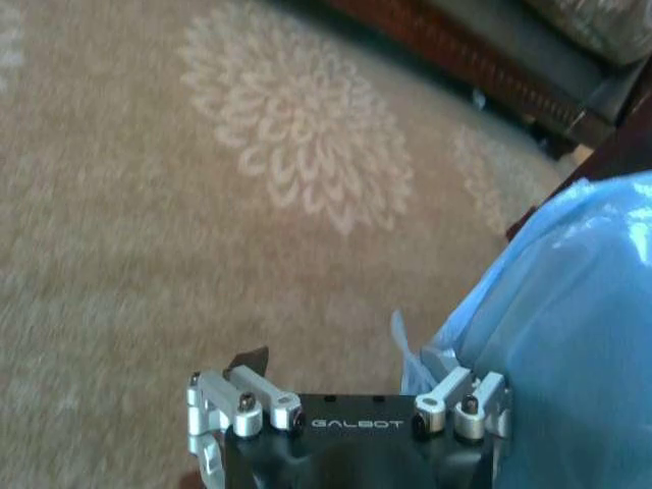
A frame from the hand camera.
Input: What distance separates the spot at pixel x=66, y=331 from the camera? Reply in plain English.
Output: The camera is separated from the spot at pixel x=66, y=331 by 26.5 centimeters.
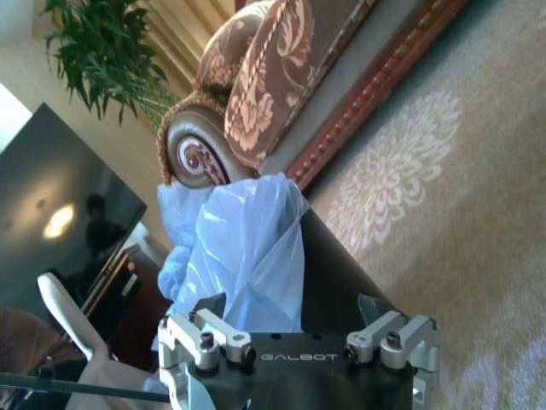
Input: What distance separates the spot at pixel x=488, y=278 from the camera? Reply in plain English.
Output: The camera is separated from the spot at pixel x=488, y=278 by 36.9 centimeters.
